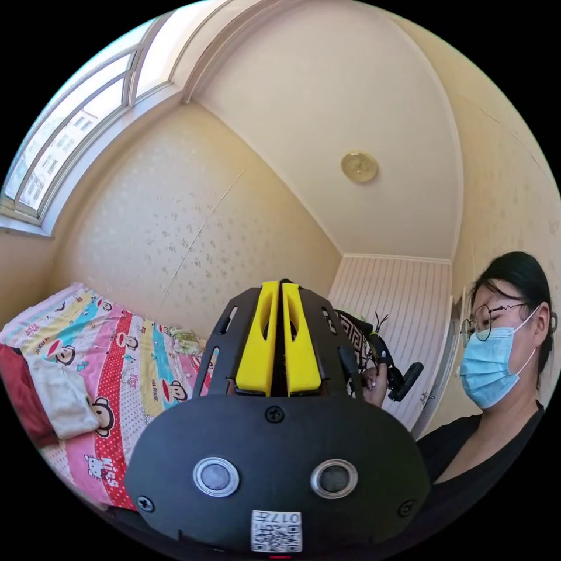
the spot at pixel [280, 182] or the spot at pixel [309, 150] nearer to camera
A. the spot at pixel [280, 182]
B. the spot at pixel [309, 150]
B
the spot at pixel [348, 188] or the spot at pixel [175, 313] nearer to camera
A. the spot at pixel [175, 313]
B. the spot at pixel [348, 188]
A
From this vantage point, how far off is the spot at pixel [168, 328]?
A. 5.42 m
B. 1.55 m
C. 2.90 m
B
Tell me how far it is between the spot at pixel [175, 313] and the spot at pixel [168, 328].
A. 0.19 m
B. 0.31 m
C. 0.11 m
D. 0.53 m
A
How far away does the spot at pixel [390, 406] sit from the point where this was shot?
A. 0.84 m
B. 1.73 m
B
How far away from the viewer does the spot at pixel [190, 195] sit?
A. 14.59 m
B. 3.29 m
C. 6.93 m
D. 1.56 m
D
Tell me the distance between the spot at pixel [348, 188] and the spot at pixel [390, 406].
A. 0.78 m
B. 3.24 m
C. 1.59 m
B
